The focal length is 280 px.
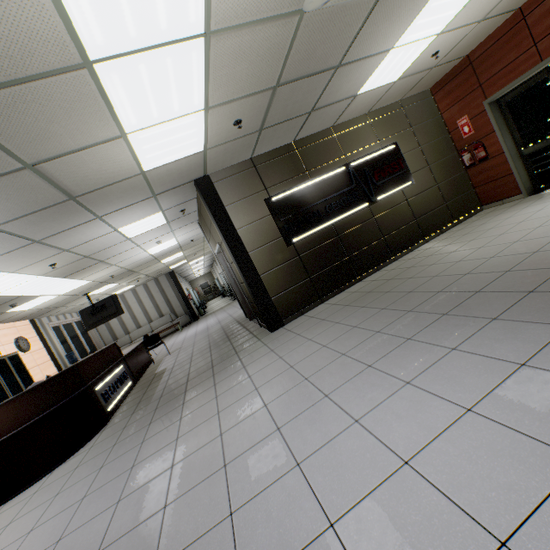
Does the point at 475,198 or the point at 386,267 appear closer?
the point at 386,267

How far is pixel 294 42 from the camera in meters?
2.98

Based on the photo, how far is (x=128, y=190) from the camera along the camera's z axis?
4.36m

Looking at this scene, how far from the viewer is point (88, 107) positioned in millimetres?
2516

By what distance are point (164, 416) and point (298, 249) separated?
3.71 metres

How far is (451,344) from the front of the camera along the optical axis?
2.30m

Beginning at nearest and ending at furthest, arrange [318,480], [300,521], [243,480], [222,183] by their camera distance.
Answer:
[300,521] → [318,480] → [243,480] → [222,183]

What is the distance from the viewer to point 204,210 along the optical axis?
6156 millimetres

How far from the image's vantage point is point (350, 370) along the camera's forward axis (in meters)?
2.67

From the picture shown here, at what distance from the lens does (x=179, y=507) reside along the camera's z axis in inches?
78.7

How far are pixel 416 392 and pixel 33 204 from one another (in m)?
4.70

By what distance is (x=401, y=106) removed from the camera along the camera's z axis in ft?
21.5

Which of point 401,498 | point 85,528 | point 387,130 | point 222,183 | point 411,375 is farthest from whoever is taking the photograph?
point 387,130

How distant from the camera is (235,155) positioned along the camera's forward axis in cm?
502

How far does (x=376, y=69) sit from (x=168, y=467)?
612 cm

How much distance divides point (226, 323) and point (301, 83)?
7.43m

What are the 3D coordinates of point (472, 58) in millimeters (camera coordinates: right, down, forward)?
(4141, -4538, 5773)

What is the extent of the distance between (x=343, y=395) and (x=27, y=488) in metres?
4.53

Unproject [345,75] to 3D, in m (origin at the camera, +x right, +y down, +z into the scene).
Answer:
(1.06, -3.03, 4.17)

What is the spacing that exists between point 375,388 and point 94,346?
1614cm

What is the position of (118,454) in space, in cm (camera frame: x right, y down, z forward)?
(-194, 222, 341)

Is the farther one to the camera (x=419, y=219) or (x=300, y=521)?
(x=419, y=219)

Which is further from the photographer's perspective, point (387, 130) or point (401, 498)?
point (387, 130)
